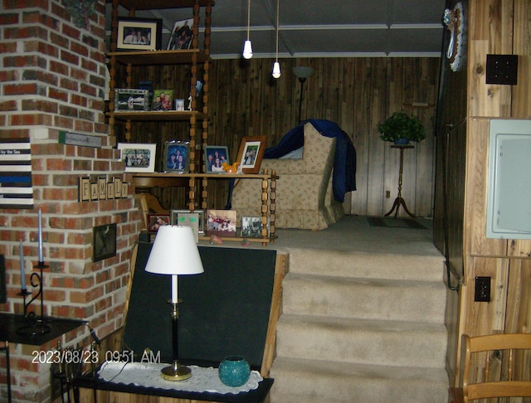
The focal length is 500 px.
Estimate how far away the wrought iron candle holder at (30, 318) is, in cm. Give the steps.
Opposite edges: (38, 261), (38, 336)
Actual size ≈ 37.9 cm
Size in pixels = 336 − 261 = 75 px
Distance = focal length × actual size / size in pixels = 500 × 37.9 / 75 = 252.7 cm
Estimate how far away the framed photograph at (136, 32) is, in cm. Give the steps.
Opposite edges: (116, 33), (162, 33)
Actual size ≈ 35.7 cm
Size in pixels = 162 − 116 = 46 px
Distance = focal length × actual size / size in pixels = 500 × 35.7 / 46 = 388.0 cm
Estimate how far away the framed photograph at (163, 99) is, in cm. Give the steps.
Opposite edges: (152, 99), (173, 99)
Actual size ≈ 17.2 cm
Size in pixels = 173 − 152 = 21 px
Distance = focal length × actual size / size in pixels = 500 × 17.2 / 21 = 409.5 cm
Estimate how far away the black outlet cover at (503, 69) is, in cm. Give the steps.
Opposite edges: (485, 69), (517, 69)
Actual size ≈ 15.6 cm
Size in pixels = 517 − 485 = 32 px
Distance = focal length × actual size / size in pixels = 500 × 15.6 / 32 = 243.8 cm
